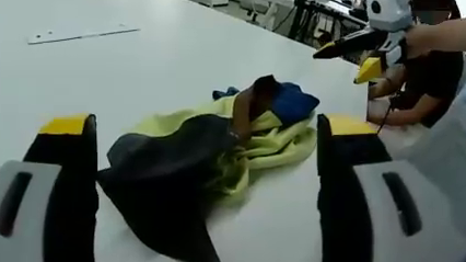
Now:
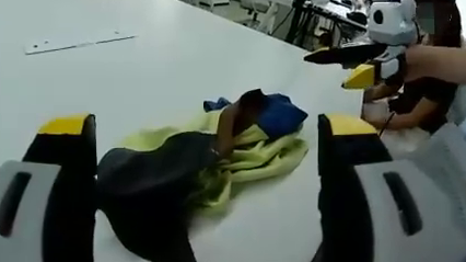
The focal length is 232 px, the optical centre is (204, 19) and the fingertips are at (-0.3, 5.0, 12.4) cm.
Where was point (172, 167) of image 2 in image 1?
[190, 151]
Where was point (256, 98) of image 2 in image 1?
[269, 84]
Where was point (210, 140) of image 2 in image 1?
[227, 125]
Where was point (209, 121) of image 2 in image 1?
[225, 105]
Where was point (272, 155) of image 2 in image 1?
[287, 141]
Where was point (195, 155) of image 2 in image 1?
[214, 138]
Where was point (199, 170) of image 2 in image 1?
[217, 155]
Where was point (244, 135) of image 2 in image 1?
[259, 121]
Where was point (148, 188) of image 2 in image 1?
[165, 173]
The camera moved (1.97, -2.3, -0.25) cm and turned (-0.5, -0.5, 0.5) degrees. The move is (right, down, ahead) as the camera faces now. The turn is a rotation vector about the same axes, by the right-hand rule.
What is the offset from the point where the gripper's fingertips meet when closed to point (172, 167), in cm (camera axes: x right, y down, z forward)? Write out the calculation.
Match in image 1: (190, 151)
Lens distortion: too large to triangulate
Depth by eye ≈ 17.1 cm
Right of the camera ≈ -2.9 cm
Down from the camera ≈ 13.0 cm
Offset = (right, down, depth) - fingertips = (-2.9, 13.0, 17.1) - (-0.3, 5.0, 12.4) = (-2.6, 8.0, 4.7) cm
Is that point where the fingertips would close? no
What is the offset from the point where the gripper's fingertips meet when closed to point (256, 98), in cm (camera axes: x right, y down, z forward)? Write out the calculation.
Match in image 1: (269, 84)
Lens distortion: small
With the camera's turn undone = (269, 84) rotated by (0.5, 0.5, -0.5) degrees = (272, 81)
Shift in y = 81 - 98 = -17 px
Pixels from centre = 81 - 19 = 62 px
Depth = (focal length × move down - pixels from centre × move ahead) / shift = (232 × (-2.3) - 62 × (-0.25)) / (-17) = (-533.6 - (-15.5)) / (-17) = -518.1 / (-17) = 30.5 cm
Right of the camera ≈ 7.3 cm
Down from the camera ≈ 11.0 cm
Offset = (right, down, depth) - fingertips = (7.3, 11.0, 30.5) - (-0.3, 5.0, 12.4) = (7.6, 6.0, 18.1) cm
Is that point where the fingertips would close? no
